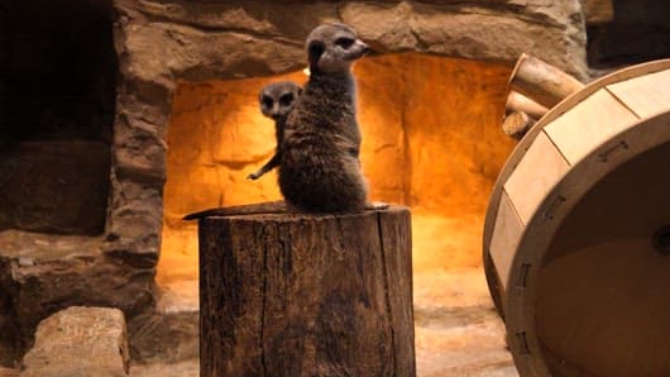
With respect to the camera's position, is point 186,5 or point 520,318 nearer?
point 520,318

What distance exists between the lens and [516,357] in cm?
258

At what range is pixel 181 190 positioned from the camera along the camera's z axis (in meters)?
6.45

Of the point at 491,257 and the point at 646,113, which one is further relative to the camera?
the point at 491,257

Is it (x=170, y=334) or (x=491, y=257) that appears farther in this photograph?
(x=170, y=334)

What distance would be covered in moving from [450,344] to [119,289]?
1.85 metres

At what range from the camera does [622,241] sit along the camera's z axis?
2.99 m

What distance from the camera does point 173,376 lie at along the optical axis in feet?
14.9

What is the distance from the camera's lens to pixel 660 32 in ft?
26.5

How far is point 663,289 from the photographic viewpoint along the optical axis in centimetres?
304

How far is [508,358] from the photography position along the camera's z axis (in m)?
4.65

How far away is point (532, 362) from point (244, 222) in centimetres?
93

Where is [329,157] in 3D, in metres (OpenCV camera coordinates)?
(-0.02, -0.10, 2.93)

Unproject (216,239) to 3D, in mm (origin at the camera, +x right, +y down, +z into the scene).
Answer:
(-345, 149, 2585)

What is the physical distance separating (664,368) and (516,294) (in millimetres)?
882

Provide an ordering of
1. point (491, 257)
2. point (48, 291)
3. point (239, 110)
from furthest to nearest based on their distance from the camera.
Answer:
1. point (239, 110)
2. point (48, 291)
3. point (491, 257)

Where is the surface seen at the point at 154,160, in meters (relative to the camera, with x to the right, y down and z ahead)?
(-0.99, -0.16, 4.84)

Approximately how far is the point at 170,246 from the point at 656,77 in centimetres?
425

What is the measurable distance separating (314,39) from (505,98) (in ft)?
10.6

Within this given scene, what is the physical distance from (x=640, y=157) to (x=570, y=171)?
635 mm

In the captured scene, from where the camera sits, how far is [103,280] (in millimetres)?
4755

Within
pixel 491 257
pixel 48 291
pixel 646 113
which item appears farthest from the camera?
pixel 48 291

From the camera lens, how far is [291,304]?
2.54 m
